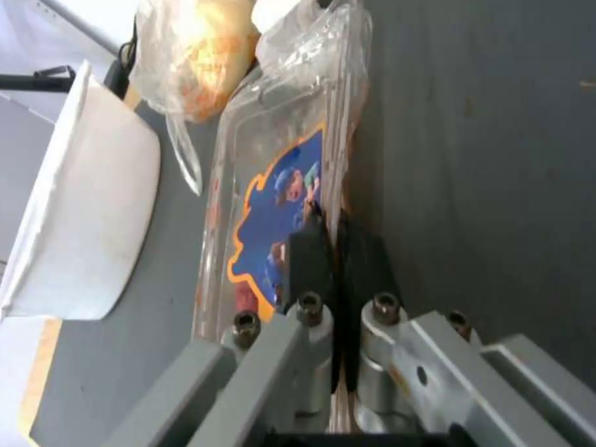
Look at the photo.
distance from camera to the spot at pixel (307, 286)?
about 102 mm
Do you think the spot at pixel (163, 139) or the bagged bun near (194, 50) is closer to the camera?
the bagged bun near (194, 50)
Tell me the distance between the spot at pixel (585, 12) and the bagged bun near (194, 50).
about 233 mm
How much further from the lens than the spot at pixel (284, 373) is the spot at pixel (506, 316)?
about 26 mm
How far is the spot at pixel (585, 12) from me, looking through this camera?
about 105 mm
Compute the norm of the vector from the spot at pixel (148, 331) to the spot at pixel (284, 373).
about 238 mm
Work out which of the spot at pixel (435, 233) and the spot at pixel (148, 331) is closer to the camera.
the spot at pixel (435, 233)
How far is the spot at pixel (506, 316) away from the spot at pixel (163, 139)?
about 372 mm
